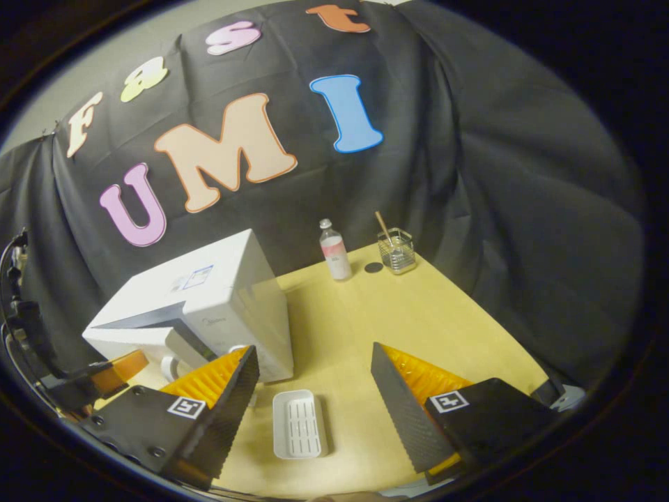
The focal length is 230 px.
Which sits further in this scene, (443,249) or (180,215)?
(443,249)

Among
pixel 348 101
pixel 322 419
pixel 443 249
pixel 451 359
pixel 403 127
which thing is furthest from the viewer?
pixel 443 249

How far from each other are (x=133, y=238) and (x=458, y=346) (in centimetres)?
101.2

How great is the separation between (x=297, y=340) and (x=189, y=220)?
1.686 feet

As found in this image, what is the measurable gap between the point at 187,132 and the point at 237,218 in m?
0.347

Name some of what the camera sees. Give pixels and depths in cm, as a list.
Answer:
- white slotted tray (300, 423): 24.4 cm
- yellow wooden counter (394, 314): 45.6 cm

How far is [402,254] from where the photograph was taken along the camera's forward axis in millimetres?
554

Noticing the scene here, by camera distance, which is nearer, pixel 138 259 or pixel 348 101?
pixel 348 101

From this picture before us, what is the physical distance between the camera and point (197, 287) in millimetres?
280

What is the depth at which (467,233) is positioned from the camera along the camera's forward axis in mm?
753

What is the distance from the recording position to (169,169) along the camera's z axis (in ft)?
1.582

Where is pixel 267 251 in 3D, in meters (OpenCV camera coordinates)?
(-0.209, 0.001, 0.680)

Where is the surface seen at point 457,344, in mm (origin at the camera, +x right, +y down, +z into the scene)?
(235, 191, 333)

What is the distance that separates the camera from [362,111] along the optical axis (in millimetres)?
519

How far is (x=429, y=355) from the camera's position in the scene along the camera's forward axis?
0.334m

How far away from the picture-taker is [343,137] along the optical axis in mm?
555

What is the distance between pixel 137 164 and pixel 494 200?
1.189 metres

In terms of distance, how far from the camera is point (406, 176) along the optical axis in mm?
639
